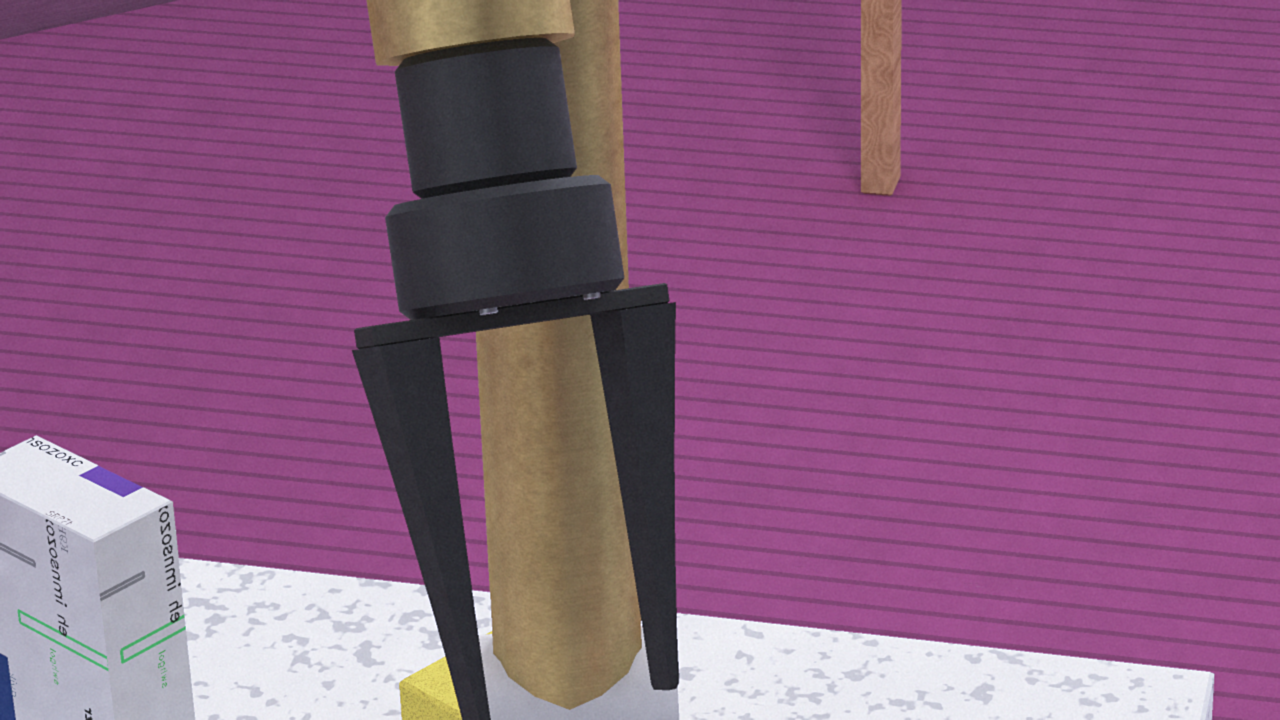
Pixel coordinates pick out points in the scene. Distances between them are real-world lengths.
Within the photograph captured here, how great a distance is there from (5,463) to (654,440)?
0.554m

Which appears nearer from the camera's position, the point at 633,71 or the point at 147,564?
the point at 147,564

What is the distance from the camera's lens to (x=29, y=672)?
1.521 metres

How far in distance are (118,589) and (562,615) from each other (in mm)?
235

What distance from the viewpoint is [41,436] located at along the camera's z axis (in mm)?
3784

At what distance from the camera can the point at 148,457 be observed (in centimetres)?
373.6

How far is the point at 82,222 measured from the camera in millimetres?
4256

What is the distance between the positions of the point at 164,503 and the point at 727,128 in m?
3.013

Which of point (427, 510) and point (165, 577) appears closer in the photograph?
point (427, 510)

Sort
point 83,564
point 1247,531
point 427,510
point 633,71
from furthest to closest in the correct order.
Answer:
point 633,71 → point 1247,531 → point 83,564 → point 427,510

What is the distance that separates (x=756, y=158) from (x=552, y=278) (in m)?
3.394

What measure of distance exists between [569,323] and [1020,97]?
3281 mm

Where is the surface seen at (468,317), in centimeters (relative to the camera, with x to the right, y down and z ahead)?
(-4.9, -1.2, 99.8)

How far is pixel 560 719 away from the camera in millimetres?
1339

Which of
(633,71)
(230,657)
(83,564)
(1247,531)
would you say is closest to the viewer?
(83,564)

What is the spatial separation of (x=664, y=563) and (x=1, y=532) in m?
0.544

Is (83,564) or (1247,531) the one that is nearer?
(83,564)

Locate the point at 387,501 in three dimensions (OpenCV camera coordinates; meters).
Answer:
(-0.261, 0.146, 3.639)

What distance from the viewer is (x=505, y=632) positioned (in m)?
1.339

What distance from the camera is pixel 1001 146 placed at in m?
4.375

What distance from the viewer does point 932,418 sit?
3762mm

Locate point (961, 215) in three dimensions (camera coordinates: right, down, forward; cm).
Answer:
(38.4, -17.3, 420.3)

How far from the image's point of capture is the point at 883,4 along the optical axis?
4139 millimetres
